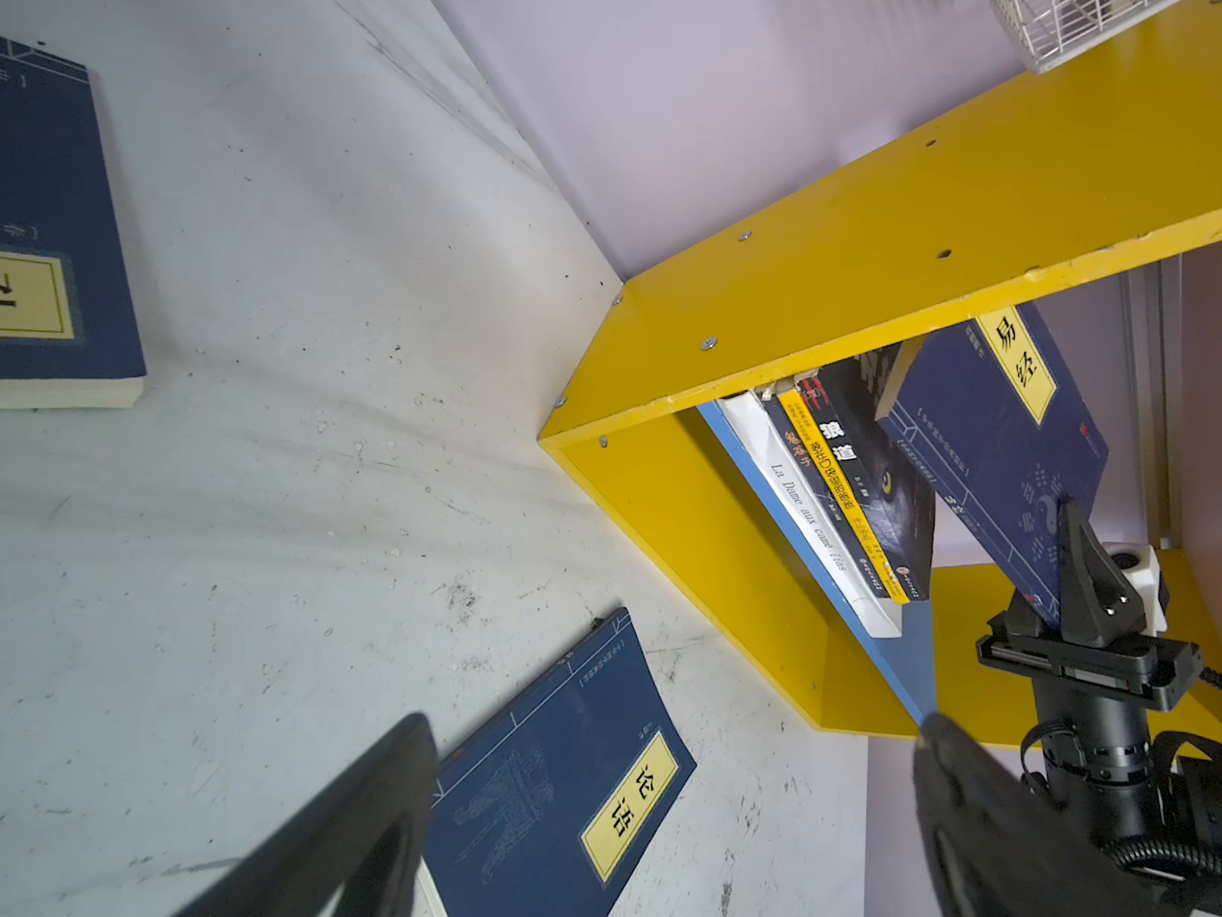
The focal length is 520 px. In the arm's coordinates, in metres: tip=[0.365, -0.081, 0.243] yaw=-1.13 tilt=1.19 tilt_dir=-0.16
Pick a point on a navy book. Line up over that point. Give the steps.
Navy book: pixel (560, 788)
Where the gripper would land: (234, 721)
Gap right in the image: about 0.171 m
Gap up in the image: about -0.041 m
Image right, in the arm's axes = (cos(yaw), sin(yaw)) = (cos(-1.13), sin(-1.13)) = (0.427, -0.904)
Image up, in the arm's axes = (-sin(yaw), cos(yaw)) = (0.904, 0.427)
Move = gap right * image right + gap up * image up = 0.171 * (0.427, -0.904) + (-0.041) * (0.904, 0.427) = (0.036, -0.172) m
New position = tip + move = (0.365, -0.081) + (0.036, -0.172) = (0.401, -0.253) m
Length of the move = sqrt(0.036^2 + (-0.172)^2) = 0.176 m
Already lined up (within 0.02 m)? 0.176 >= 0.02, so no
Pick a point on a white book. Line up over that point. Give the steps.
White book: pixel (880, 613)
Where the gripper would land: (234, 721)
Gap right in the image: about 0.353 m
Gap up in the image: about 0.061 m
Image right, in the arm's axes = (cos(yaw), sin(yaw)) = (cos(-1.13), sin(-1.13)) = (0.427, -0.904)
Image up, in the arm's axes = (-sin(yaw), cos(yaw)) = (0.904, 0.427)
Move = gap right * image right + gap up * image up = 0.353 * (0.427, -0.904) + 0.061 * (0.904, 0.427) = (0.206, -0.293) m
New position = tip + move = (0.365, -0.081) + (0.206, -0.293) = (0.571, -0.374) m
Length of the move = sqrt(0.206^2 + (-0.293)^2) = 0.358 m
Already lined up (within 0.02 m)? 0.358 >= 0.02, so no
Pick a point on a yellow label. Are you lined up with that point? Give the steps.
Yellow label: pixel (611, 832)
Where the gripper would land: (234, 721)
Gap right in the image: about 0.212 m
Gap up in the image: about -0.069 m
Image right, in the arm's axes = (cos(yaw), sin(yaw)) = (cos(-1.13), sin(-1.13)) = (0.427, -0.904)
Image up, in the arm's axes = (-sin(yaw), cos(yaw)) = (0.904, 0.427)
Move = gap right * image right + gap up * image up = 0.212 * (0.427, -0.904) + (-0.069) * (0.904, 0.427) = (0.028, -0.221) m
New position = tip + move = (0.365, -0.081) + (0.028, -0.221) = (0.393, -0.302) m
Length of the move = sqrt(0.028^2 + (-0.221)^2) = 0.223 m
Lined up (within 0.02 m)? 0.223 >= 0.02, so no
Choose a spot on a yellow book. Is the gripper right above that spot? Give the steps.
Yellow book: pixel (804, 425)
Where the gripper would land: (234, 721)
Gap right in the image: about 0.162 m
Gap up in the image: about 0.136 m
Image right, in the arm's axes = (cos(yaw), sin(yaw)) = (cos(-1.13), sin(-1.13)) = (0.427, -0.904)
Image up, in the arm's axes = (-sin(yaw), cos(yaw)) = (0.904, 0.427)
Move = gap right * image right + gap up * image up = 0.162 * (0.427, -0.904) + 0.136 * (0.904, 0.427) = (0.192, -0.088) m
New position = tip + move = (0.365, -0.081) + (0.192, -0.088) = (0.557, -0.169) m
Length of the move = sqrt(0.192^2 + (-0.088)^2) = 0.211 m
Lined up (within 0.02 m)? 0.211 >= 0.02, so no
